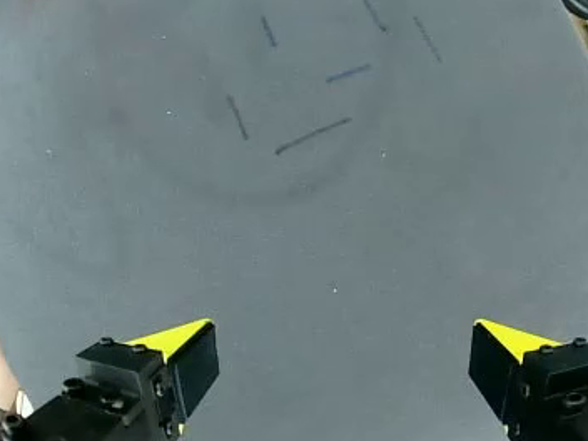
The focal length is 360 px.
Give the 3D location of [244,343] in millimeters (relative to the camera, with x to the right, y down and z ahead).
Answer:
(-39, 91, 252)

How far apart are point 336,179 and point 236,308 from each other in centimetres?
11.8

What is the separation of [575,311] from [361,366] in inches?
8.08

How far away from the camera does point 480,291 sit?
244 millimetres

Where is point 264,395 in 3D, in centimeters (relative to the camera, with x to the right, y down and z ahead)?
(-2.7, 13.6, 25.3)

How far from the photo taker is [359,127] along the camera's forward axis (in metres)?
0.24

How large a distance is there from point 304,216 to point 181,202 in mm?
91

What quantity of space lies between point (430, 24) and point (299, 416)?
1.094 ft

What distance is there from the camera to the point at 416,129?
0.794 ft

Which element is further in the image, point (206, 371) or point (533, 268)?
point (533, 268)

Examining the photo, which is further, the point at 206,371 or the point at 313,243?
the point at 313,243

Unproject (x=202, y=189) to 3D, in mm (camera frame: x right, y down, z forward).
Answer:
(-66, -22, 250)

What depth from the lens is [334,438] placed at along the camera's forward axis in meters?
0.25

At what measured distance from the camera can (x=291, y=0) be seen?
24.2 cm

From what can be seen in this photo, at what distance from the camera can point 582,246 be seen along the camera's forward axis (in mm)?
238

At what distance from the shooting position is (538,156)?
23.7cm

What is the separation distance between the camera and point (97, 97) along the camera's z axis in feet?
0.83

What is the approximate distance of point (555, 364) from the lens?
61mm

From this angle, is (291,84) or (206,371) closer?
(206,371)

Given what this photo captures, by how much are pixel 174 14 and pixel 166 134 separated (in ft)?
0.34
